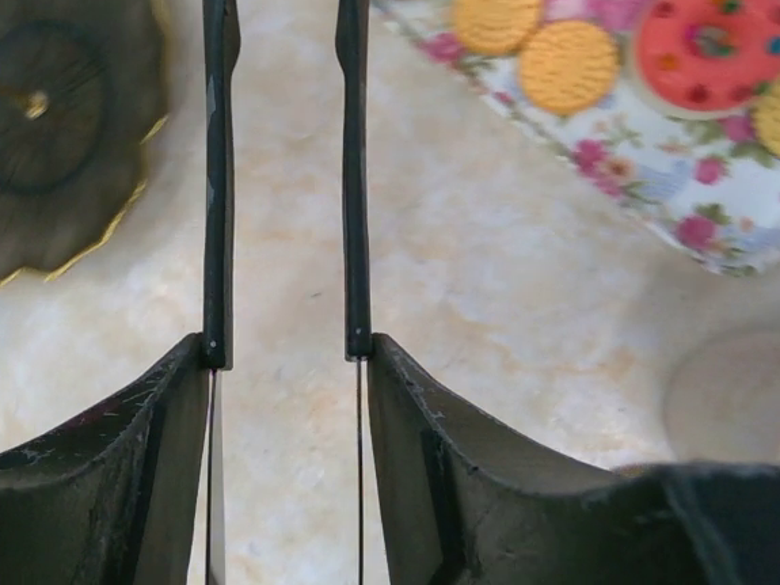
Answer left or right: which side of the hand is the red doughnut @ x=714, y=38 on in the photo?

right

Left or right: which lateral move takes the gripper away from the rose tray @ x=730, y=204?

left

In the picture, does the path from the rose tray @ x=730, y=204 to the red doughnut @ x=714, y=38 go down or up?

up

